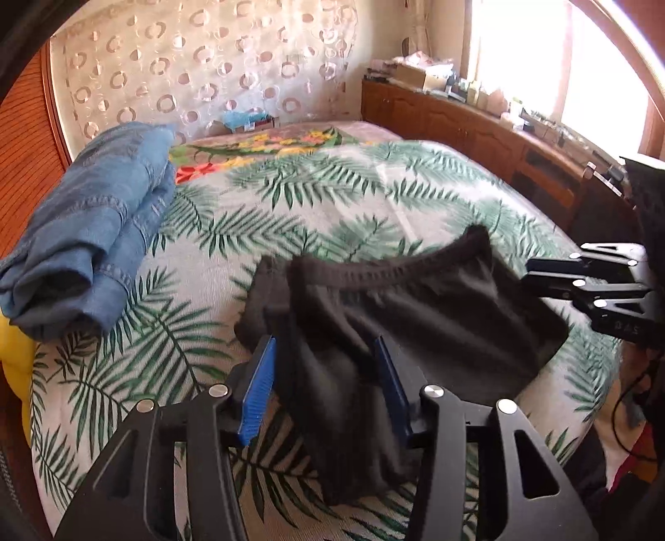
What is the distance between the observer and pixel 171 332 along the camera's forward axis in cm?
16.1

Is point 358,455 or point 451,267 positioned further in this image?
point 451,267

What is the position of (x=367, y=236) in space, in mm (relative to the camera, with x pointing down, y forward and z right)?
(-40, 231, 37)

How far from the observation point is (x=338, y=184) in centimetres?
29.3

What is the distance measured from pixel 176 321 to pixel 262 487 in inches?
5.12

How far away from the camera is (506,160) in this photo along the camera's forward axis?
3.334ft

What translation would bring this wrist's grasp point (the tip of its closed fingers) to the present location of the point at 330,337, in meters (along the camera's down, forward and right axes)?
(-0.003, 0.013, 0.002)

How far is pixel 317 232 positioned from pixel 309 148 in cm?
95.0

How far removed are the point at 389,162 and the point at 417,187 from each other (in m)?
0.079

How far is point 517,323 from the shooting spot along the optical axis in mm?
147

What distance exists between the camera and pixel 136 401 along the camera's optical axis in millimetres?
123

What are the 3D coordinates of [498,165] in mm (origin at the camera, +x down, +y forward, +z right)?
(-629, 1073, 944)

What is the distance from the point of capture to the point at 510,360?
135 mm

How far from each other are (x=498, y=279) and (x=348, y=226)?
0.145 meters

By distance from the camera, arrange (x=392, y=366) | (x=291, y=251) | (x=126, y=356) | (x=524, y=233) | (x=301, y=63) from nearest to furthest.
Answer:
(x=392, y=366), (x=126, y=356), (x=291, y=251), (x=524, y=233), (x=301, y=63)

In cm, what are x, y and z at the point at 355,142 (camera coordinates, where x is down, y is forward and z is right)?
(-65.1, 108.5, 13.5)

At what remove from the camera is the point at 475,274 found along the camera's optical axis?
0.171 metres

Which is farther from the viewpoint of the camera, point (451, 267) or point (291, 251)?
point (291, 251)

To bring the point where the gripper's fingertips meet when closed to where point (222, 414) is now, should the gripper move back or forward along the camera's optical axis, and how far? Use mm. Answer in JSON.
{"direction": "back", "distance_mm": 64}

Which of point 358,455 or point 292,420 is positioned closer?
point 358,455

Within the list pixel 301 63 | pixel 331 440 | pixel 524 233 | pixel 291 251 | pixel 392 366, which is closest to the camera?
pixel 392 366

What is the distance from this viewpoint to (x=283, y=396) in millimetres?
134

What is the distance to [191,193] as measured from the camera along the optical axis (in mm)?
290

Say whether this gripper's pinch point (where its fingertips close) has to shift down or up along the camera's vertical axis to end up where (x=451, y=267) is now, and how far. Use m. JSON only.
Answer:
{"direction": "up", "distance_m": 0.044}

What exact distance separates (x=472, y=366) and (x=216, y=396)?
14.3 centimetres

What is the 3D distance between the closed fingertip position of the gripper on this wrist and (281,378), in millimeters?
33

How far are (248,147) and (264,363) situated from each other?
3.896ft
